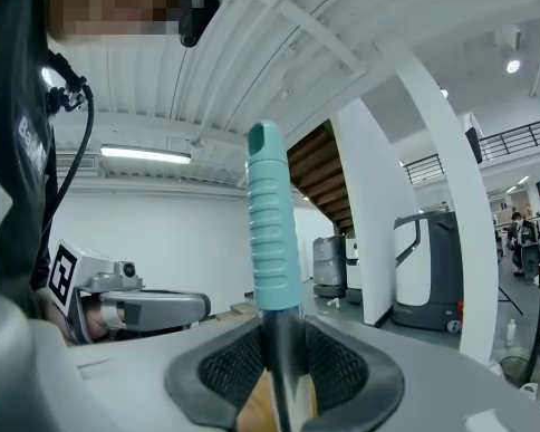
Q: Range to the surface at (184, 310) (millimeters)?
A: 128
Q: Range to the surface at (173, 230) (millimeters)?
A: 2968
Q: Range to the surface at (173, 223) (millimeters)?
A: 2999
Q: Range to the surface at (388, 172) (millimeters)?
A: 2320
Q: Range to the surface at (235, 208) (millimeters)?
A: 3790
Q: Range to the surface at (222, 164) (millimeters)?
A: 2918
